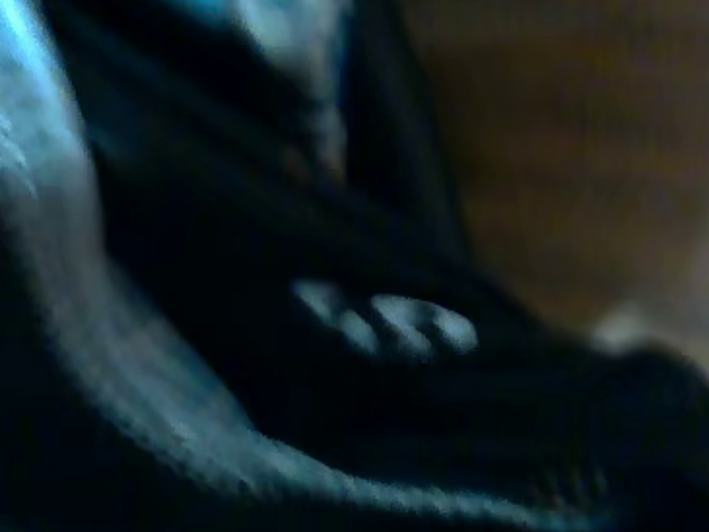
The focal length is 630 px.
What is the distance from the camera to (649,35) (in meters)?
0.06

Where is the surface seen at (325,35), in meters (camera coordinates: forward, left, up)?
(0.061, 0.003, 0.022)

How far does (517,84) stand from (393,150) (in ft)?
0.05

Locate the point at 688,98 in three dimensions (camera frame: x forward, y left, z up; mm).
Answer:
(62, -31, 16)

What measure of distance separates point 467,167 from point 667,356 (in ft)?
0.10

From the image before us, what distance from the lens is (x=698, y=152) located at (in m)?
0.06

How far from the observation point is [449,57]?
6.5 cm

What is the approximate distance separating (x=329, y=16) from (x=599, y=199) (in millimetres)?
34

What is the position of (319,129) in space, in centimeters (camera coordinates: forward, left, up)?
(6.3, 0.4, 1.4)

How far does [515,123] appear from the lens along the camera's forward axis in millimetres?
67

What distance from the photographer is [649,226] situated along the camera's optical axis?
6.9 cm

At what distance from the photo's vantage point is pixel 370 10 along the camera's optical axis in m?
0.06

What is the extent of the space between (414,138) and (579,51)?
1.7cm

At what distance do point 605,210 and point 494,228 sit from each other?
0.01 m

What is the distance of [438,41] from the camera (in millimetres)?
64

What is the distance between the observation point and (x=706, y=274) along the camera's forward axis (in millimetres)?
71

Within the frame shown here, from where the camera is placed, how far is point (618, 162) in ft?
0.22

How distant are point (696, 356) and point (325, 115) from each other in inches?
2.02
